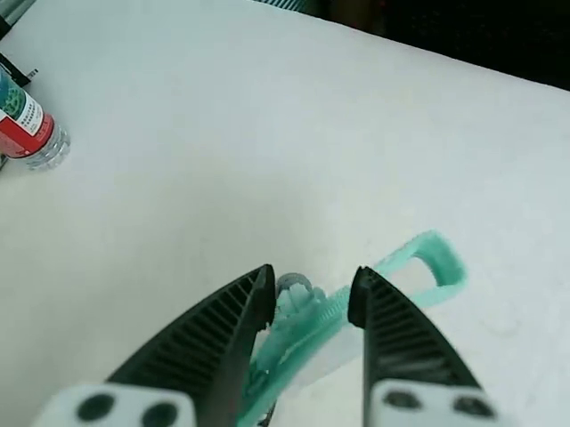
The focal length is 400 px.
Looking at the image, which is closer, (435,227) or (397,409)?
(397,409)

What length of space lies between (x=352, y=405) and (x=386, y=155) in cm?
22.5

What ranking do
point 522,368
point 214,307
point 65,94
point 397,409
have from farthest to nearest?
point 65,94 → point 522,368 → point 214,307 → point 397,409

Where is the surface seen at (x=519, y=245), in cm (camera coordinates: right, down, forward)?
(19.7, 2.7, 34.8)

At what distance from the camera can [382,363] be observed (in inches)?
3.51

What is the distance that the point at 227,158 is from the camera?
40.9 centimetres

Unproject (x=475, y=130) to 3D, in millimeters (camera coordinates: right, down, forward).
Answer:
(177, -81, 390)

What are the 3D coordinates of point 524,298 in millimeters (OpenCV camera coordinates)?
(192, 70, 333)

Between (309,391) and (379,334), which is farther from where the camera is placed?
(309,391)

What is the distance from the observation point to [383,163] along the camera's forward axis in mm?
389

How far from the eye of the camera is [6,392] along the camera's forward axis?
0.351 meters

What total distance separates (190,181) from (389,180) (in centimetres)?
19.7

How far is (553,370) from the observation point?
31.3 cm

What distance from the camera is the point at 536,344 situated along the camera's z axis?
0.320 meters

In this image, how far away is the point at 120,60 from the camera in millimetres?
470

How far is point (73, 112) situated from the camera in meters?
0.450

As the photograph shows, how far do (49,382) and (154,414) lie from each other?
13.82 inches

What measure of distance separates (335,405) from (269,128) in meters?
0.265

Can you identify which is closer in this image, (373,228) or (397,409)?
(397,409)

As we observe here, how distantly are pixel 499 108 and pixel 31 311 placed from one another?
0.486 meters

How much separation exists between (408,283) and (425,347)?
0.260 m

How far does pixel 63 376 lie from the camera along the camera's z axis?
0.349 m

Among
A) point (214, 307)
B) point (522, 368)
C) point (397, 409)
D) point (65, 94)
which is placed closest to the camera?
point (397, 409)
